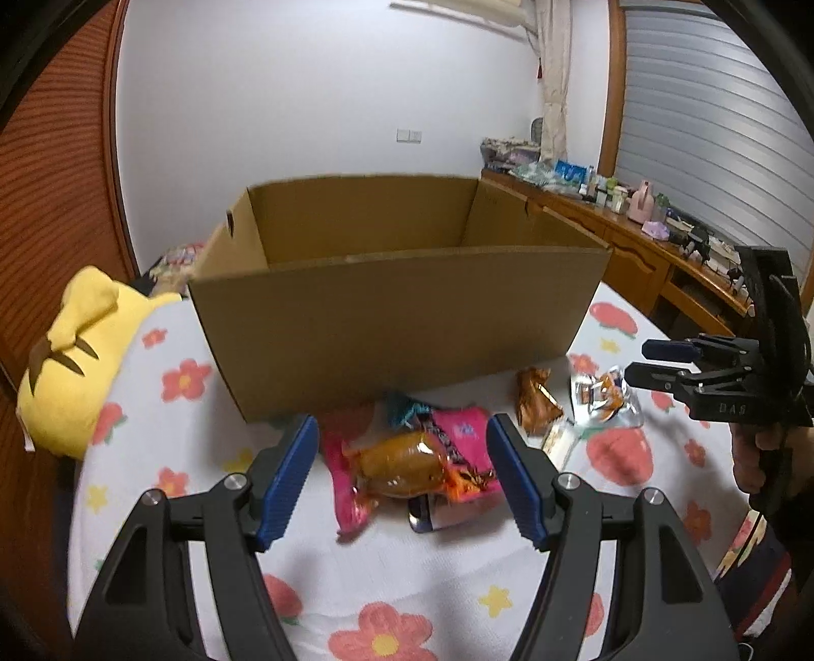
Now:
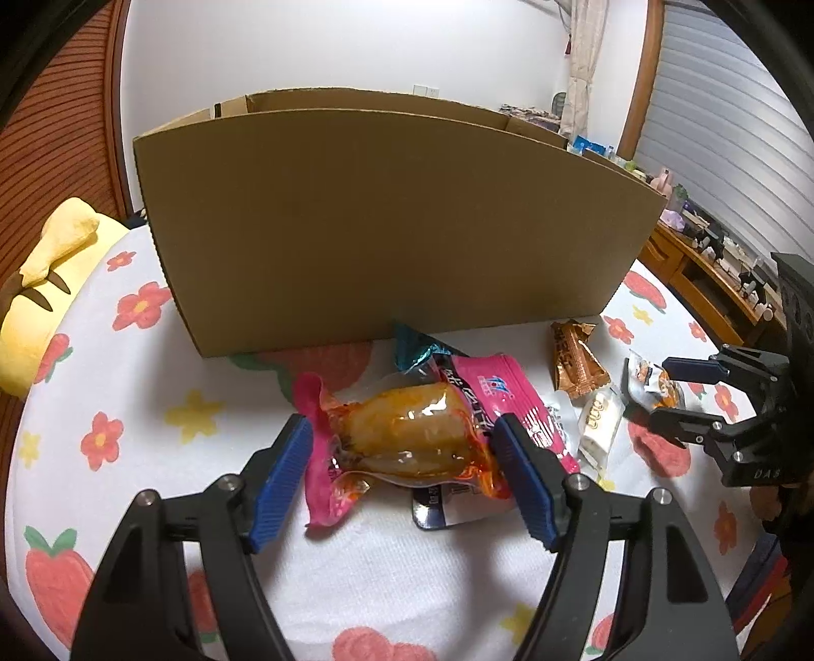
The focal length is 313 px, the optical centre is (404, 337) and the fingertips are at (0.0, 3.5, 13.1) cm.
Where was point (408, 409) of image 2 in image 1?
[398, 449]
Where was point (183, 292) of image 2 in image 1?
[231, 376]
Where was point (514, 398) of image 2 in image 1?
[479, 439]
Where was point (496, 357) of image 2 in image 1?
[468, 408]
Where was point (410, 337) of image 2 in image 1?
[400, 399]
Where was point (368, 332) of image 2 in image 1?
[370, 393]
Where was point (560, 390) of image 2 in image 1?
[522, 425]
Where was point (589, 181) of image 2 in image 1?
[537, 266]
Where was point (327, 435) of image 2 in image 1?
[348, 472]
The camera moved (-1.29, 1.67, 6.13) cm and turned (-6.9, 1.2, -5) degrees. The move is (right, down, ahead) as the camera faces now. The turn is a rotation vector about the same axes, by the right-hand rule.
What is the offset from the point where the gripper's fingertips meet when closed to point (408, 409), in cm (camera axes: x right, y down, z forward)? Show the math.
In image 1: (398, 449)
Lens distortion: small
With the camera's turn undone = (398, 449) rotated by (6.9, -1.2, 5) degrees = (384, 407)
Disparity in x = 384 - 408 = -24 px
Pixels from centre = 384 - 404 = -20 px
Depth = (focal length * move right - pixels from centre * move ahead) / disparity = (313 * (-1.29) - (-20) * 6.13) / (-24) = (-403.77 - (-122.6)) / (-24) = -281.17 / (-24) = 11.7 cm
Right of the camera = (x - centre x) * depth / focal length = (408 - 404) * 11.7 / 313 = 0.1 cm
Down from the camera = (y - centre y) * depth / focal length = (409 - 337) * 11.7 / 313 = 2.7 cm
From the fingertips = (right, down, depth) - fingertips = (0.1, 2.7, 11.7) - (0.0, 3.5, 13.1) = (0.1, -0.8, -1.4) cm
Between the fingers? maybe
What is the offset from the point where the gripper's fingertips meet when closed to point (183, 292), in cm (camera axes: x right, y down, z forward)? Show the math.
In image 1: (231, 376)
Lens distortion: too large to triangulate
Depth ≈ 11.4 cm
Right of the camera ≈ -9.9 cm
Down from the camera ≈ -2.0 cm
From the fingertips = (right, down, depth) - fingertips = (-9.9, -2.0, 11.4) - (0.0, 3.5, 13.1) = (-9.9, -5.5, -1.7) cm
Between the fingers? no
